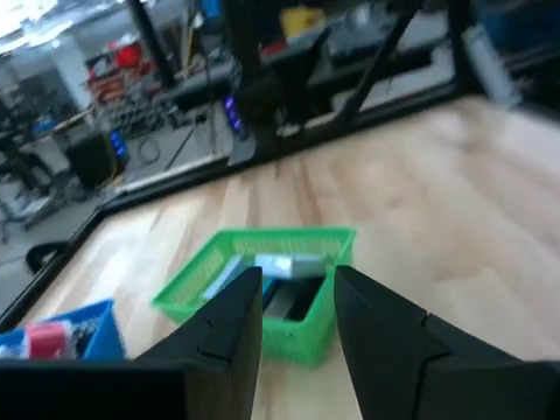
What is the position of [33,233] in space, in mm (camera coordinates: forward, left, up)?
(3669, 2475, -239)

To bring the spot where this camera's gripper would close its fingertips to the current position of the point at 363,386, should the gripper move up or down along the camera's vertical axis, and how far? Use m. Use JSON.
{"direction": "down", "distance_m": 0.019}

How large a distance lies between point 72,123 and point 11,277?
214.4 centimetres

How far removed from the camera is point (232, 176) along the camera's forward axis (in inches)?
27.40

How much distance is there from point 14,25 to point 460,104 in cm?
515.2

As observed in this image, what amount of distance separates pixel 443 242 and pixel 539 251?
72 millimetres

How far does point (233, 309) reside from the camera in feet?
0.248

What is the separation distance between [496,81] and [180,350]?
2.169 ft

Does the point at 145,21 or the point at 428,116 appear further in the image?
the point at 145,21

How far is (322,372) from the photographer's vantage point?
0.266 m

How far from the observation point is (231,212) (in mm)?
559

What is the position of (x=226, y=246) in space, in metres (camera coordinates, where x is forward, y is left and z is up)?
(0.382, 0.054, -0.037)

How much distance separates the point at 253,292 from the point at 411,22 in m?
0.649

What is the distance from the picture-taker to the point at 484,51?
0.597 m

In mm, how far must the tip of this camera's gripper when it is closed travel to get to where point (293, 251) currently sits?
232

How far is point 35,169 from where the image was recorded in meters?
3.992

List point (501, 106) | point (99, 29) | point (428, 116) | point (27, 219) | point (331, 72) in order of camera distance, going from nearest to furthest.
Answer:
point (501, 106)
point (428, 116)
point (331, 72)
point (27, 219)
point (99, 29)

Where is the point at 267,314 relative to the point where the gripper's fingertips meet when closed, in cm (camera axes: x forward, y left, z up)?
(18.0, 1.6, -6.0)

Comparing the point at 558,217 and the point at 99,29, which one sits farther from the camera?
the point at 99,29

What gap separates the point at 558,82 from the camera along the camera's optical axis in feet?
2.098

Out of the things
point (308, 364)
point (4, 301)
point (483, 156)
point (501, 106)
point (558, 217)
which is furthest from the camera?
point (4, 301)

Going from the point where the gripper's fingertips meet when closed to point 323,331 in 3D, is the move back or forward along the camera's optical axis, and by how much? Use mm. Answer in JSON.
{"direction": "forward", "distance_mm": 165}

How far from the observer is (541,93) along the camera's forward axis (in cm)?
64.4

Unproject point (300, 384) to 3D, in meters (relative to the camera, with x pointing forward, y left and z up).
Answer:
(0.263, -0.014, -0.122)

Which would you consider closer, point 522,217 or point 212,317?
point 212,317

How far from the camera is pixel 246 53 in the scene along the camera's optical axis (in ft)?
2.045

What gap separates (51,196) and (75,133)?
82.2 centimetres
